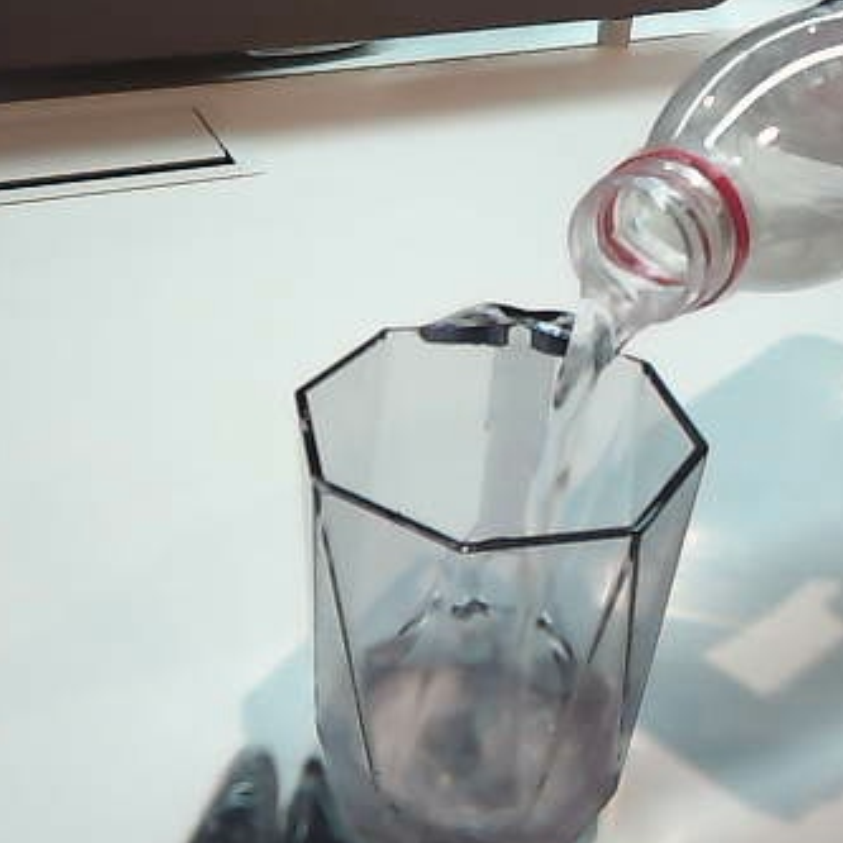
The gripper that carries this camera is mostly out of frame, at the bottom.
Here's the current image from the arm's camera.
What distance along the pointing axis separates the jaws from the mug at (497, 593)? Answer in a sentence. The forward offset of the mug at (497, 593) from the gripper's fingertips along the tool axis is 92 mm.
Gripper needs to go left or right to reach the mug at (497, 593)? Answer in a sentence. From the hand's current position, the mug at (497, 593) is to the right.
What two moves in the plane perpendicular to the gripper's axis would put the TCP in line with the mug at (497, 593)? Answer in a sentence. Move the gripper 26 mm to the right and 58 mm down.
